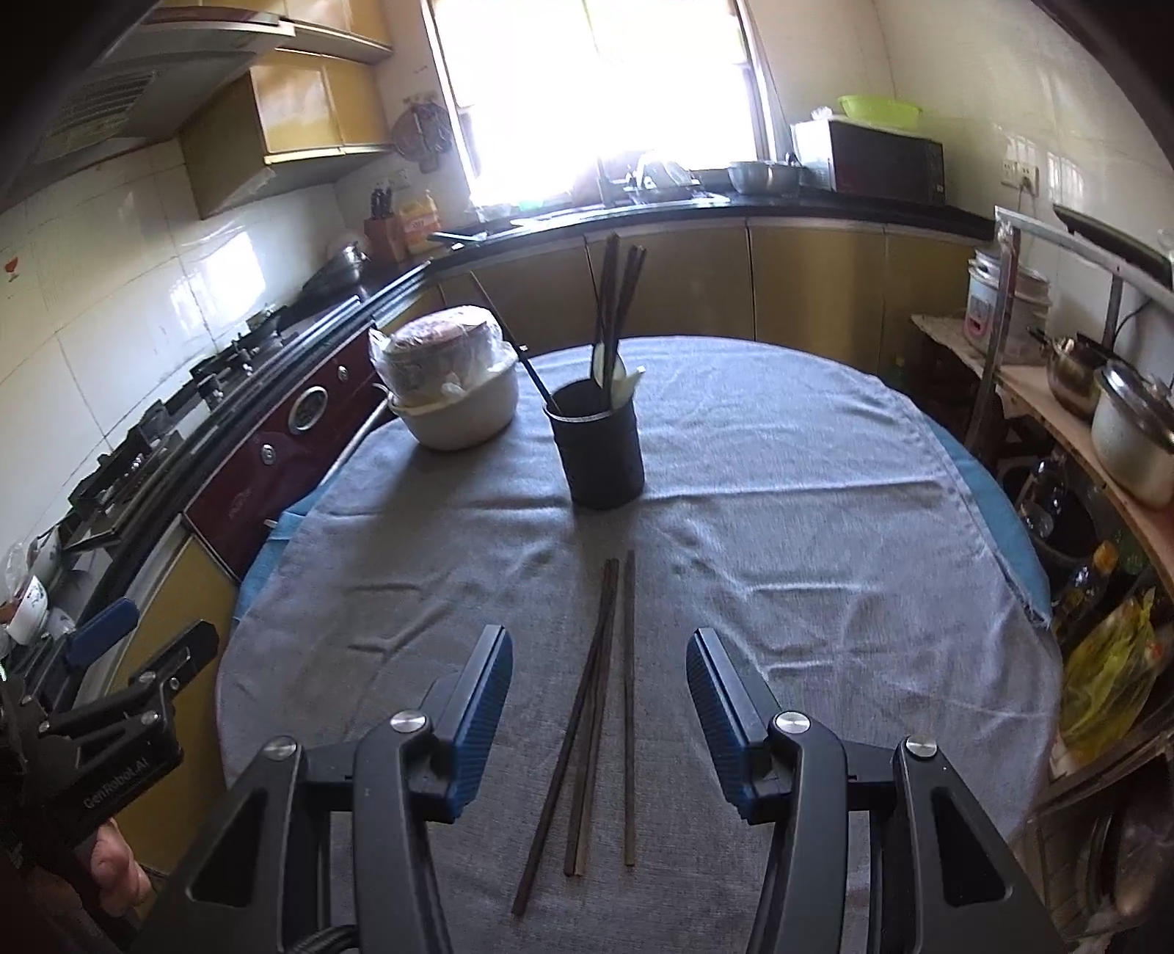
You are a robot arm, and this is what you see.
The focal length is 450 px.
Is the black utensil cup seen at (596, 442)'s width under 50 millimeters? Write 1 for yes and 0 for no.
0
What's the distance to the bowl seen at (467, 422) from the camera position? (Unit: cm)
52.1 centimeters
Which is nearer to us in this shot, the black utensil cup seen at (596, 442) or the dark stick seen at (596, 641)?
the dark stick
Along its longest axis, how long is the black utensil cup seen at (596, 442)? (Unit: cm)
12.5 centimeters
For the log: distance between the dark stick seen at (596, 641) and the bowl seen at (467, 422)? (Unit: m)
0.326 meters
